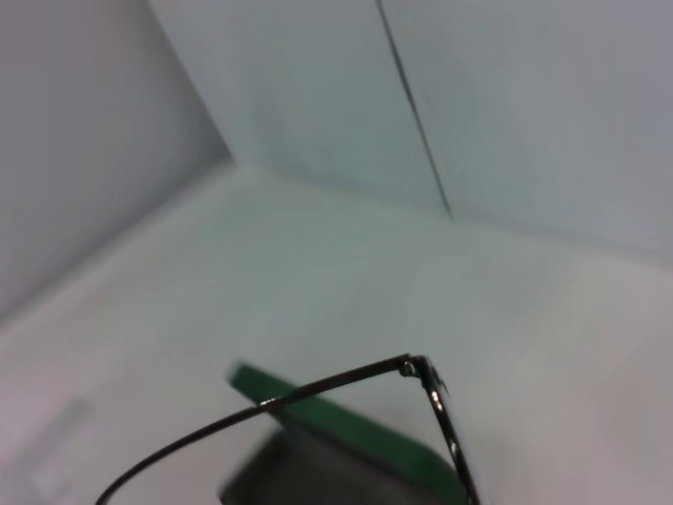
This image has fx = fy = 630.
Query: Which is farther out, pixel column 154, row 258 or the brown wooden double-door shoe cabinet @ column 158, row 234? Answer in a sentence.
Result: I can't tell, because I don't see any brown wooden double-door shoe cabinet.
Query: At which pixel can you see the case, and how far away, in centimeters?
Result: column 347, row 426, 34.9 centimetres
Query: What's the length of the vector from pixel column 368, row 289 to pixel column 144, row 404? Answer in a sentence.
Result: Measured in 3D, the distance from pixel column 368, row 289 to pixel column 144, row 404 is 22.0 centimetres.
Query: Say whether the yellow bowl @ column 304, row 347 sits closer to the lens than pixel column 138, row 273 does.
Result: I can't spot any yellow bowl.
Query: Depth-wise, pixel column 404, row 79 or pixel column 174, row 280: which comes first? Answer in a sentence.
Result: Pixel column 404, row 79 and pixel column 174, row 280 differ in depth, and the closer of them is pixel column 404, row 79.
